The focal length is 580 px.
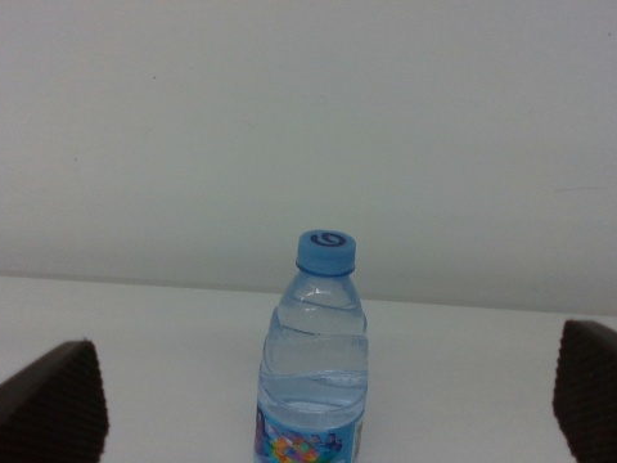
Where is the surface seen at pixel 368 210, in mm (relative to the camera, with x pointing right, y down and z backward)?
(66, -23, -643)

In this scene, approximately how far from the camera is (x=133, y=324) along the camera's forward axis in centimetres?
53.8

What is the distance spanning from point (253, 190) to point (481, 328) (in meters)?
0.278

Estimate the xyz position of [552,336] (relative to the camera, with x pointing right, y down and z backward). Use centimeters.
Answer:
(24.8, 10.7, -59.7)

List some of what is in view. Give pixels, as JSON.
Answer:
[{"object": "water bottle", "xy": [312, 360]}]

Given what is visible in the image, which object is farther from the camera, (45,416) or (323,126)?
(323,126)

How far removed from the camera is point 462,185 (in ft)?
2.082

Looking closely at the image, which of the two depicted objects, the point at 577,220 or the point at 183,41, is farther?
the point at 577,220

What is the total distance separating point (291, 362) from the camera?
34.9 centimetres

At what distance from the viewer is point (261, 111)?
23.66 inches

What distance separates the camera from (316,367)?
13.79 inches

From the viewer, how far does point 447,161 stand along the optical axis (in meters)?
0.624

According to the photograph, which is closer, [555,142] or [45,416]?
[45,416]

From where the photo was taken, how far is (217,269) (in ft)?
2.177

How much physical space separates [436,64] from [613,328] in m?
0.333

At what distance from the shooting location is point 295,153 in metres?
0.618

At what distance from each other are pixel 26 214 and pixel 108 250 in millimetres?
94

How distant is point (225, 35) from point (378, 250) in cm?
28.2
